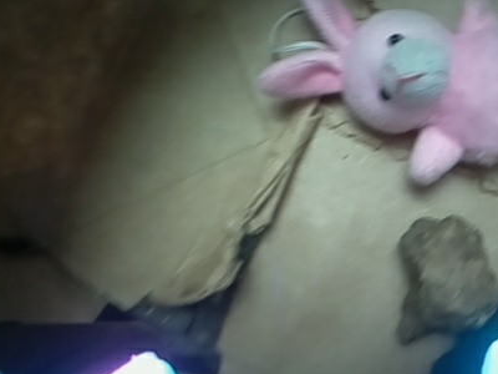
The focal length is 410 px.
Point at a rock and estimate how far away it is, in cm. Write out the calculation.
Location: (455, 294)
Edges: (428, 218), (454, 331)
Apparent size = √((454 - 428)² + (331 - 218)²) = 116 px
Physical size ≈ 3.5 cm
Distance from the camera = focal length · physical size / apparent size = 410 · 3.5 / 116 = 12.4 cm
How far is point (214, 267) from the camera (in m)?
0.130
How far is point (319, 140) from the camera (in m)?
0.150
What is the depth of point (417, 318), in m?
0.132
